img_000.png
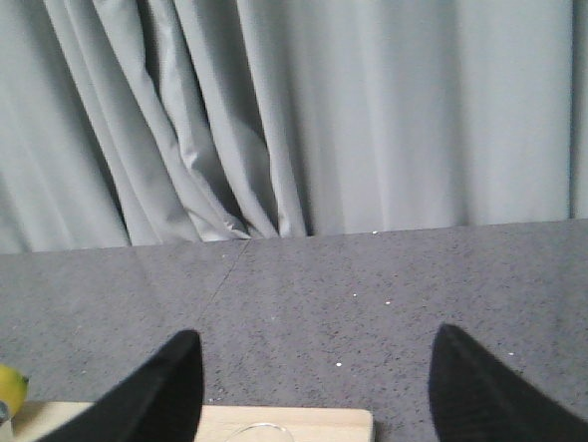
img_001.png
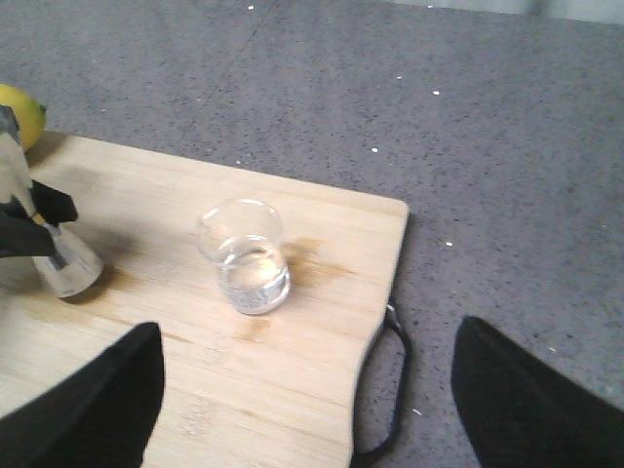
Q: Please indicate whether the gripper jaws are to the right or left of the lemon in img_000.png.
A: right
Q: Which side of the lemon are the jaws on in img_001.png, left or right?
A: right
